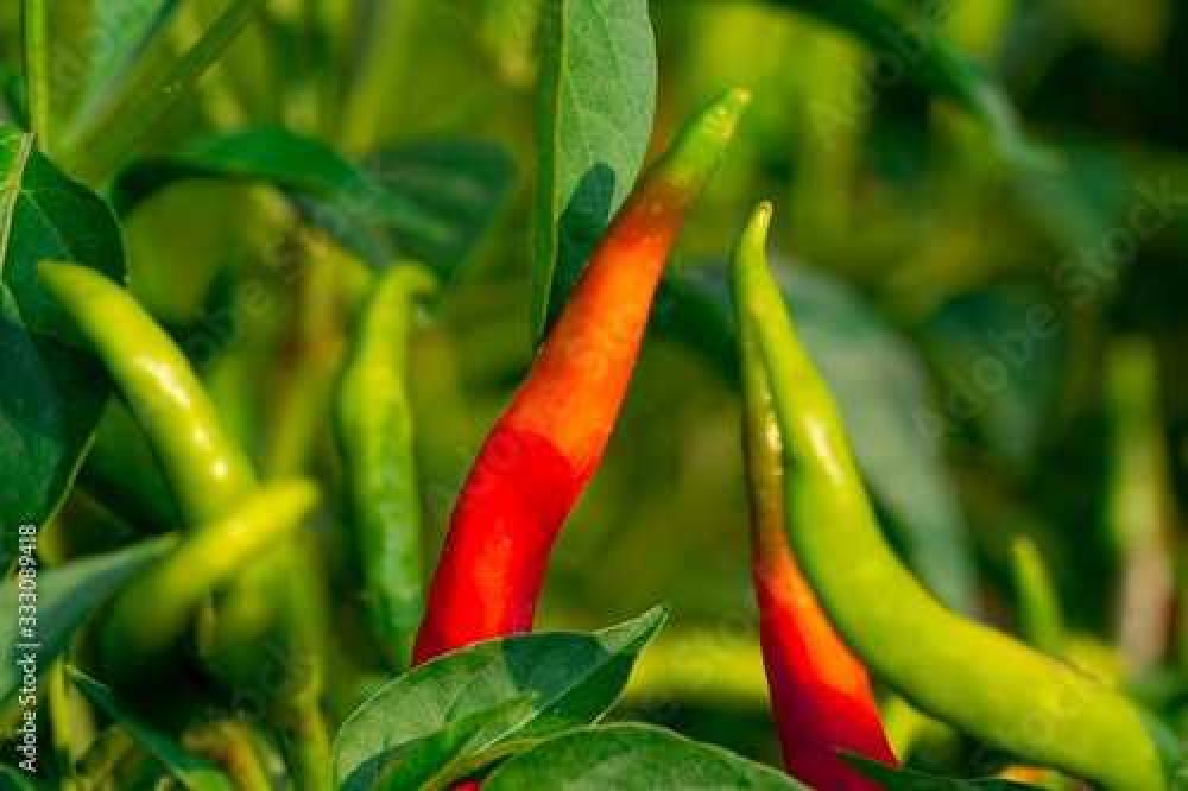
<question>Estimate, in the real 3D scene, the distance from pixel (752, 295) to the red chili pepper near (792, 604). Give it in cm. No need to be exact. Spell it out.</question>
<answer>Three centimetres.</answer>
<question>Determine whether the red chili pepper near (792, 604) is positioned at a distance of less than 30 centimetres from the camera.</question>
<answer>Yes.</answer>
<question>From this vantage point, how far off is pixel (32, 298)? Give it in cm. No need to be exact. Spell it out.</question>
<answer>Twenty-one centimetres.</answer>
<question>Check: pixel (445, 678) nearer than 8.5 centimetres to camera?</question>
<answer>No.</answer>
